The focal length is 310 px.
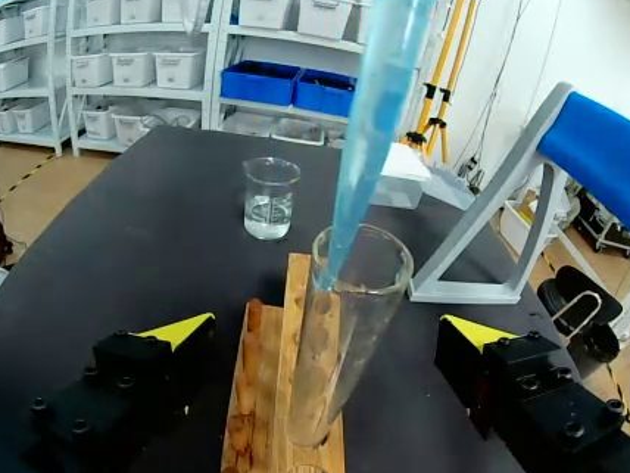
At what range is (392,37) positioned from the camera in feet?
0.20

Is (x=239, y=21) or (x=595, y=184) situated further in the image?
(x=239, y=21)

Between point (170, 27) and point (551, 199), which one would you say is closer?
point (551, 199)

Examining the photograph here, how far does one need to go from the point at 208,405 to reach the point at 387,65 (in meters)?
0.25

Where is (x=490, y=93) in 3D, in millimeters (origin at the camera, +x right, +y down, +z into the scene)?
(1413, -1128, 2014)

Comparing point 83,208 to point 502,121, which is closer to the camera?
point 83,208

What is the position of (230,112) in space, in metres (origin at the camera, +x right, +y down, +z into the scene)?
(-0.593, -0.840, 1.965)

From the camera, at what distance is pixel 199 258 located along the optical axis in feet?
1.09

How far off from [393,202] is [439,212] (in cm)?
9.0

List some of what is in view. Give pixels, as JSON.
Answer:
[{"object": "test tube", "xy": [340, 354]}]

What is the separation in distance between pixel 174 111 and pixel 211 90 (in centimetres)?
40.4

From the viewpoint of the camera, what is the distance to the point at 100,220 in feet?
1.11

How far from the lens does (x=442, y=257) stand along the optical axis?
30.3 cm

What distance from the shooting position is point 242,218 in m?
0.40

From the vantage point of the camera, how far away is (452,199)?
50.0 cm

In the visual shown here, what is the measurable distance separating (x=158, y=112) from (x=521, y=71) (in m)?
2.82

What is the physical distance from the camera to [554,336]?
12.04 inches

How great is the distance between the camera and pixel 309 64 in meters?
1.95
